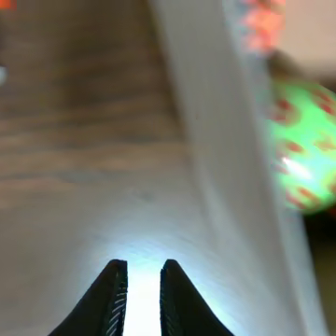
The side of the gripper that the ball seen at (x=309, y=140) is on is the right.
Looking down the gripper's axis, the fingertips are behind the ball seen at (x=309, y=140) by 4.2 cm.
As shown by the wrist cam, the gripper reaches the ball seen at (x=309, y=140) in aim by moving up.
